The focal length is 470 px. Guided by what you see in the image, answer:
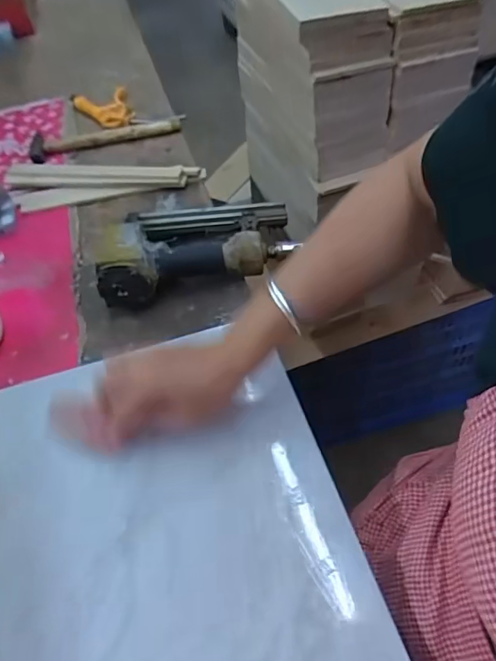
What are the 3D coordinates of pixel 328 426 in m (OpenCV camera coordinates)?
(0.195, 0.239, 1.097)

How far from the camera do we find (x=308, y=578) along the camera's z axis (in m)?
0.351

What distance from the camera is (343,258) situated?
1.238 ft

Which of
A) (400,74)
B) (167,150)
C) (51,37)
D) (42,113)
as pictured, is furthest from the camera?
(51,37)

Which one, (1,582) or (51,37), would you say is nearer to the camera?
(1,582)

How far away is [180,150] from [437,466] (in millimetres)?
634

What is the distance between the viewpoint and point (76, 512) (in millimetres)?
405

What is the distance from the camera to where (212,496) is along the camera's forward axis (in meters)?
0.397

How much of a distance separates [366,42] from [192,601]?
595 mm

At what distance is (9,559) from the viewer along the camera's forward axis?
1.262 feet

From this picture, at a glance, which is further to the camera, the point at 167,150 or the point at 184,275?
the point at 167,150

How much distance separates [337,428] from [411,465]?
2.108 ft

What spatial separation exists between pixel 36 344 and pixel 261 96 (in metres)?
0.492

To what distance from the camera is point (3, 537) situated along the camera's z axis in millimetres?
396

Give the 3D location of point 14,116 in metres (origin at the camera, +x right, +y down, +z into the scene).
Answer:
(-0.430, -0.387, 0.938)

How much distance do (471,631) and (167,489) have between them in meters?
0.268

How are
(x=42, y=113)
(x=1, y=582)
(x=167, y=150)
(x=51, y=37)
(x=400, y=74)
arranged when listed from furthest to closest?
(x=51, y=37)
(x=42, y=113)
(x=167, y=150)
(x=400, y=74)
(x=1, y=582)

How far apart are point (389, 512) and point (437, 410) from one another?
0.810 m

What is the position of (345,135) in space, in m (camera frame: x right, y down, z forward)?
(0.125, -0.240, 0.623)

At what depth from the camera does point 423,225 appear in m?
0.365

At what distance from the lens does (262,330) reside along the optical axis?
401 mm

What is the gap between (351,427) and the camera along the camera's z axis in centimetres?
112.9

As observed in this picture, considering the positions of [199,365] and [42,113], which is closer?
[199,365]
